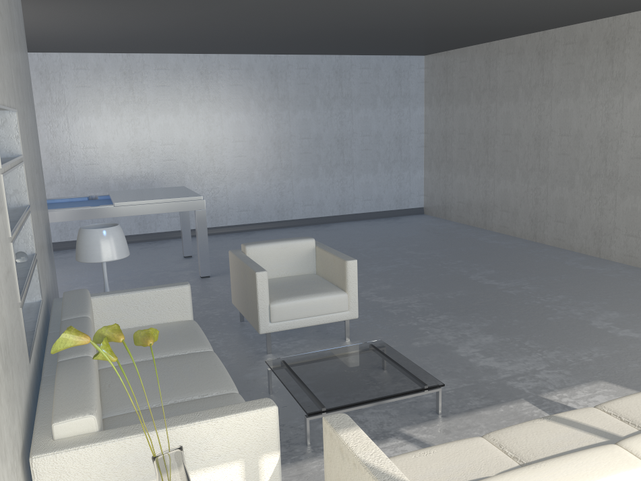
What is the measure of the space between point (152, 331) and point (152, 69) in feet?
22.1

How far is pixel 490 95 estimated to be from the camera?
7.98 meters

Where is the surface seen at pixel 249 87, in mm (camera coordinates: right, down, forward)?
(-997, -2151, 8447)

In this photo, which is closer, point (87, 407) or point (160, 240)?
point (87, 407)

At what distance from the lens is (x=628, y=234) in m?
6.15

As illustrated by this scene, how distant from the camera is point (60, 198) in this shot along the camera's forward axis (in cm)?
654

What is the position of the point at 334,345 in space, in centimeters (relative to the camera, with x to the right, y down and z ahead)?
(10, 75, 424)

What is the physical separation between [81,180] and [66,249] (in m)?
0.94

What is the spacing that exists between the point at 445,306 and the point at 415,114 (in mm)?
5141

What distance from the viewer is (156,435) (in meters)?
1.96

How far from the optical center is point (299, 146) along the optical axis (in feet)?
29.1

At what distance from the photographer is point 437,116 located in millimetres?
9207

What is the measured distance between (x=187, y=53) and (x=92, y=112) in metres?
1.47

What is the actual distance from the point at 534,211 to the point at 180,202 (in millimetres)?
4297

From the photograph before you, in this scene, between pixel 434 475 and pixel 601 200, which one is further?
pixel 601 200

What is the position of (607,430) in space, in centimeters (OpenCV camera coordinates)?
(110, 73, 228)

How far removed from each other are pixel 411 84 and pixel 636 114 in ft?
13.2

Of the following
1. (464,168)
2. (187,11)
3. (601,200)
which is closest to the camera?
(187,11)

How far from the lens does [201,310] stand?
203 inches

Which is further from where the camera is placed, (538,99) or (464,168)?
(464,168)

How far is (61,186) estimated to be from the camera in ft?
25.5

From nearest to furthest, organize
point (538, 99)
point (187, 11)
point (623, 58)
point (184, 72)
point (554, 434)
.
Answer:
point (554, 434), point (187, 11), point (623, 58), point (538, 99), point (184, 72)

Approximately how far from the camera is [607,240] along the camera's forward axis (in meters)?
6.40
